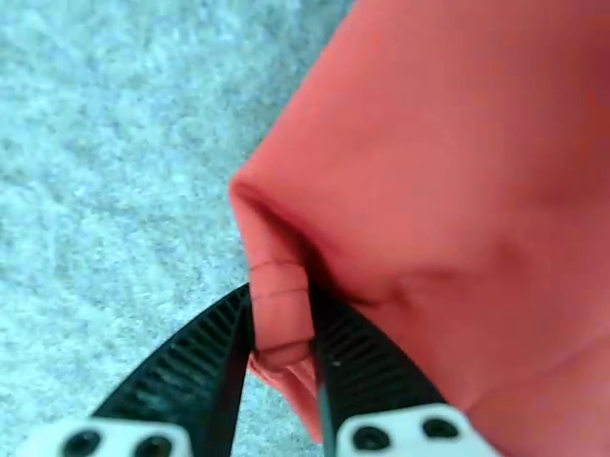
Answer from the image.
Q: Does the camera see the spot at pixel (128,425) at a greater distance than the spot at pixel (462,257)?
A: nope
Q: So how far away from us is the spot at pixel (356,149) in this picture in mm? Just the number.
A: 120
Q: Depth estimate for the spot at pixel (336,239), please. [mm] Just the number.
A: 132
Q: So how far away from us is the spot at pixel (437,285) in this picture in mm? Just the number.
A: 136
Q: depth of the spot at pixel (416,163)
[mm] Just the number.
A: 119
Q: How far is the spot at pixel (462,257) from the spot at pixel (437,285) in mm? Just the number.
A: 13
